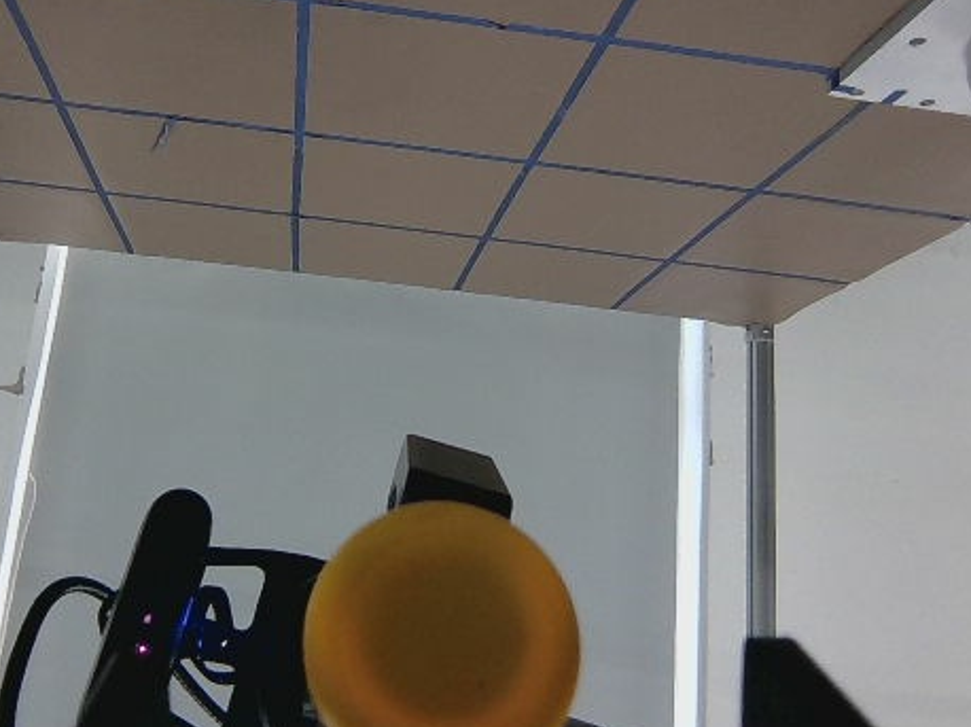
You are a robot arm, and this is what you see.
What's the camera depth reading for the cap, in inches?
The range from the camera to the cap is 6.5 in.
